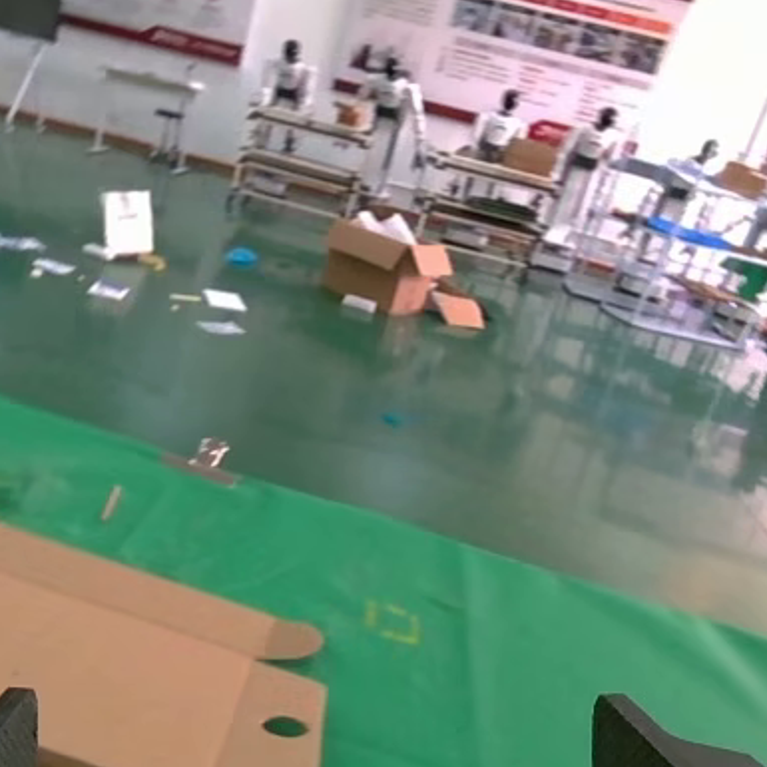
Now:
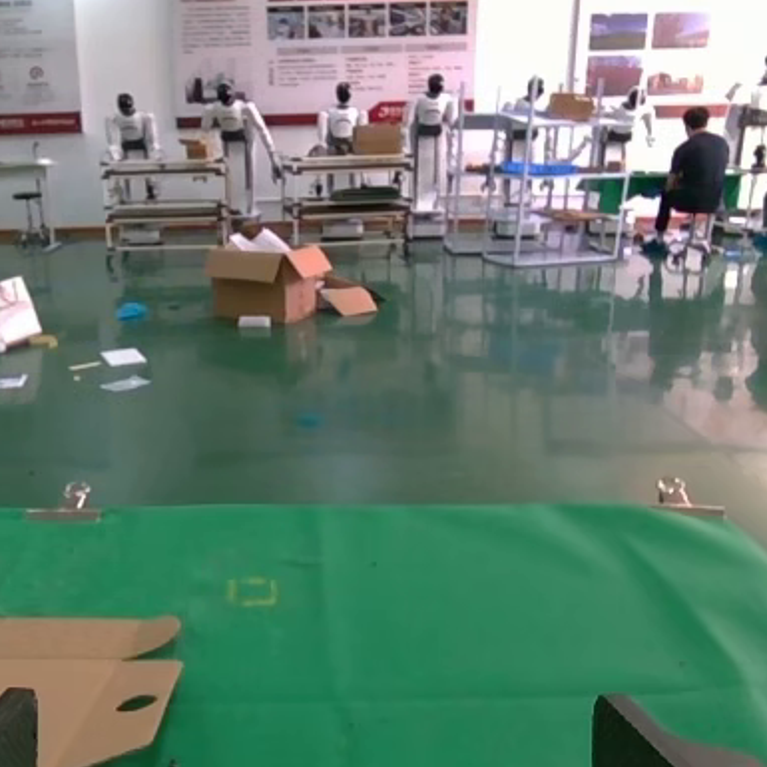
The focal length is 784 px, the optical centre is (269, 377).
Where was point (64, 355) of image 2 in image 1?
[167, 281]
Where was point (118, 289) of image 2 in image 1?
[230, 230]
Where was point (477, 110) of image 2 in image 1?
[639, 155]
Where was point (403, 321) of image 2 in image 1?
[499, 344]
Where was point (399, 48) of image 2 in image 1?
[579, 70]
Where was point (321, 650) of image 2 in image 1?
[467, 717]
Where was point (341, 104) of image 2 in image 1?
[504, 111]
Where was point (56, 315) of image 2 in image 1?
[163, 238]
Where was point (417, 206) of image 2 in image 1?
[548, 235]
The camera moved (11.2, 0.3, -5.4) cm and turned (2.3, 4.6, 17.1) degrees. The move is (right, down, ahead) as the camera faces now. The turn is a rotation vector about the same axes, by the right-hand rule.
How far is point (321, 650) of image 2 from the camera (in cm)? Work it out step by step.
Same point in image 1: (467, 717)
Lens distortion: small
With the camera's turn undone = (467, 717) rotated by (-2.3, -4.6, -17.1) degrees = (499, 682)
Parallax in x = 499 - 321 = 178 px
Pixels from centre = 499 - 269 = 230 px
Depth = (focal length * move right - pixels from centre * move ahead) / parallax = (784 * 11.2 - 230 * (-5.4)) / 178 = (8780.8 - (-1242)) / 178 = 10022.8 / 178 = 56.3 cm
